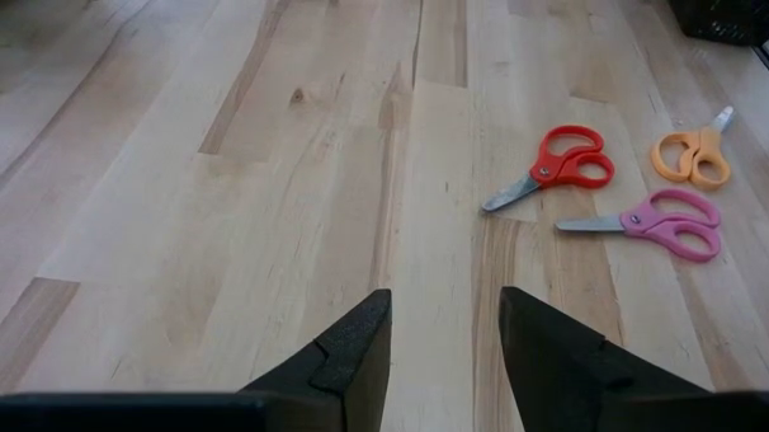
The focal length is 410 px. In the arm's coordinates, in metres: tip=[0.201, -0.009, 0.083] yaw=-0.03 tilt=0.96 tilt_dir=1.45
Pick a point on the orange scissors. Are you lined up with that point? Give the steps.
Orange scissors: at (703, 140)
Spot straight below the gripper: (404, 393)
Error right in the image ≈ 0.235 m
Error up in the image ≈ 0.197 m
Image right, in the arm's axes = (cos(yaw), sin(yaw)) = (cos(-0.03), sin(-0.03)) = (1.000, -0.030)
Image up, in the arm's axes = (-sin(yaw), cos(yaw)) = (0.030, 1.000)
Move = error right × image right + error up × image up = 0.235 × (1.000, -0.030) + 0.197 × (0.030, 1.000) = (0.241, 0.190) m
New position = tip + move = (0.201, -0.009) + (0.241, 0.190) = (0.442, 0.181) m
Length of the move = √(0.241² + 0.190²) = 0.307 m
Lined up (within 0.02 m)? 0.307 ≥ 0.02, so no
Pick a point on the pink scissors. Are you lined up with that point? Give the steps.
Pink scissors: at (641, 222)
Spot straight below the gripper: (404, 393)
Error right in the image ≈ 0.152 m
Error up in the image ≈ 0.109 m
Image right, in the arm's axes = (cos(yaw), sin(yaw)) = (cos(-0.03), sin(-0.03)) = (1.000, -0.030)
Image up, in the arm's axes = (-sin(yaw), cos(yaw)) = (0.030, 1.000)
Move = error right × image right + error up × image up = 0.152 × (1.000, -0.030) + 0.109 × (0.030, 1.000) = (0.155, 0.104) m
New position = tip + move = (0.201, -0.009) + (0.155, 0.104) = (0.356, 0.095) m
Length of the move = √(0.155² + 0.104²) = 0.187 m
Lined up (within 0.02 m)? 0.187 ≥ 0.02, so no
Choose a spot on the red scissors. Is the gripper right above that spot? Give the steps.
Red scissors: at (553, 170)
Spot straight below the gripper: (404, 393)
Error right in the image ≈ 0.100 m
Error up in the image ≈ 0.146 m
Image right, in the arm's axes = (cos(yaw), sin(yaw)) = (cos(-0.03), sin(-0.03)) = (1.000, -0.030)
Image up, in the arm's axes = (-sin(yaw), cos(yaw)) = (0.030, 1.000)
Move = error right × image right + error up × image up = 0.100 × (1.000, -0.030) + 0.146 × (0.030, 1.000) = (0.104, 0.143) m
New position = tip + move = (0.201, -0.009) + (0.104, 0.143) = (0.305, 0.134) m
Length of the move = √(0.104² + 0.143²) = 0.177 m
Lined up (within 0.02 m)? 0.177 ≥ 0.02, so no
